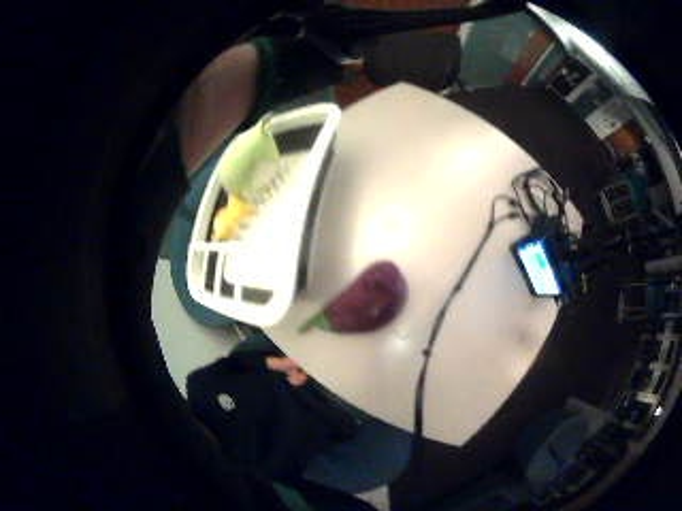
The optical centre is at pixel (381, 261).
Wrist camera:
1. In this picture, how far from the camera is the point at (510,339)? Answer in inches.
Somewhere near 10.2 inches.
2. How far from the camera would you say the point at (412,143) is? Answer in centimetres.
Maybe 32.0 centimetres.
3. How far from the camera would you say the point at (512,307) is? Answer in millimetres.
The depth is 270 millimetres.
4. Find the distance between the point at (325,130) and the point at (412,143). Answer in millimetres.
Somewhere around 211 millimetres.
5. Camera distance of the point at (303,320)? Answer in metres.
0.285 metres, roughly.
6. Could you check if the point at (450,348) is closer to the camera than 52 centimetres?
Yes
